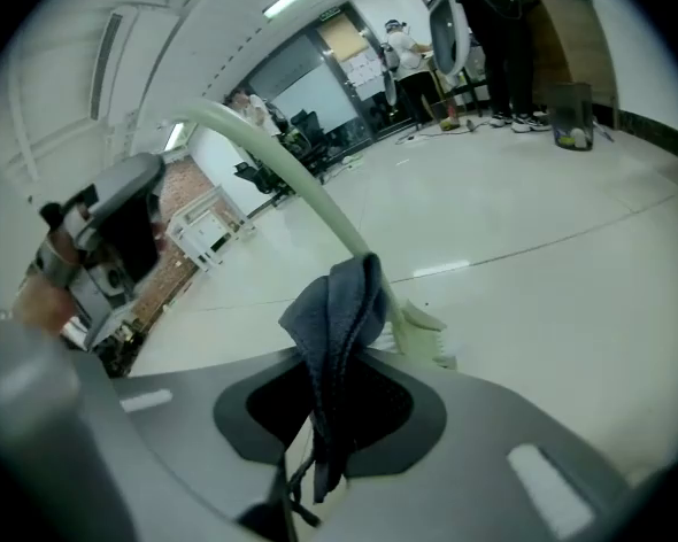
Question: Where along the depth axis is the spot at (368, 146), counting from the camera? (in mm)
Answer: 2769

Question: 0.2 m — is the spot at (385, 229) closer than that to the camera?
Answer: No

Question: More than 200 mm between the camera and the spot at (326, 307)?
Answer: No

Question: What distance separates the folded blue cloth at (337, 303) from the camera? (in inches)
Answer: 4.0

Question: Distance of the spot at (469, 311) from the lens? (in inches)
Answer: 9.5

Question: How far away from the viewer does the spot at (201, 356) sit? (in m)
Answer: 0.561

